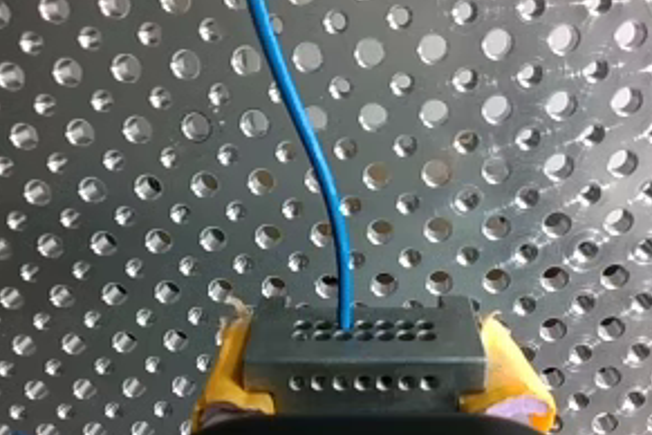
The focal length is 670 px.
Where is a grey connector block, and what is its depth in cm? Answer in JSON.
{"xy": [393, 366], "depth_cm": 11.0}
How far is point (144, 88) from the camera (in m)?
0.224
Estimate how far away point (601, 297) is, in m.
0.240
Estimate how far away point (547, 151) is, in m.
0.223
